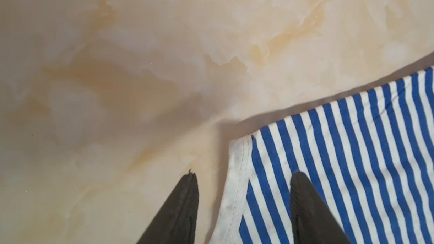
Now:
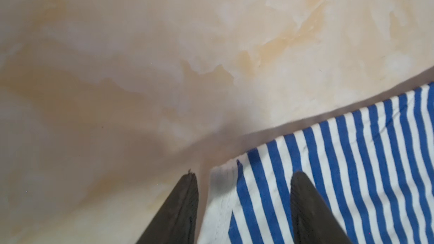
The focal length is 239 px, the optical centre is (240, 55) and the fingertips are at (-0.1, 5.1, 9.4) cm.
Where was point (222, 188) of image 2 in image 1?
[239, 157]
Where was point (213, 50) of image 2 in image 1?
[229, 45]
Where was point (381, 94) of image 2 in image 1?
[381, 79]
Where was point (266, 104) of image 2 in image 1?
[275, 89]
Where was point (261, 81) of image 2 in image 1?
[270, 70]
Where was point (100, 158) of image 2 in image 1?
[143, 133]
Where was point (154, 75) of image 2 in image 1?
[182, 66]
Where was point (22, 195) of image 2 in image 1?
[86, 161]
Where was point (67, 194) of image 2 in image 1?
[118, 161]
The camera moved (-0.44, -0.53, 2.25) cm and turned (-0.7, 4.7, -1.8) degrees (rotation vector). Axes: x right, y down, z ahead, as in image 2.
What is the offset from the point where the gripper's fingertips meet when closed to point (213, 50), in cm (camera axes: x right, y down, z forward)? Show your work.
Match in image 1: (229, 45)
Lens distortion: small, but non-square pixels can throw off triangulation
Depth by eye ≈ 11.1 cm
Right of the camera = (x - centre x) × depth / focal length = (213 - 240) × 11.1 / 239 = -1.3 cm
Down from the camera = (y - centre y) × depth / focal length = (50 - 55) × 11.1 / 239 = -0.2 cm
From the fingertips = (right, down, depth) - fingertips = (-1.3, -0.2, 11.1) - (-0.1, 5.1, 9.4) = (-1.2, -5.3, 1.7) cm
Between the fingers? no
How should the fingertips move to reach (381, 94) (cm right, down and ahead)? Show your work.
Match in image 1: (381, 79)
Lens distortion: small
With the camera's turn undone = (381, 79) rotated by (0.7, -4.7, 1.8) degrees = (355, 79)
Disparity in x = 355 - 381 = -26 px
Pixels from centre = 355 - 240 = 115 px
Depth = (focal length × move right - pixels from centre × move ahead) / disparity = (239 × (-0.44) - 115 × 2.25) / (-26) = (-105.16 - 258.75) / (-26) = -363.91 / (-26) = 14.0 cm
Right of the camera ≈ 8.3 cm
Down from the camera ≈ 2.1 cm
From the fingertips = (right, down, depth) - fingertips = (8.3, 2.1, 14.0) - (-0.1, 5.1, 9.4) = (8.4, -3.0, 4.6) cm
Between the fingers? no
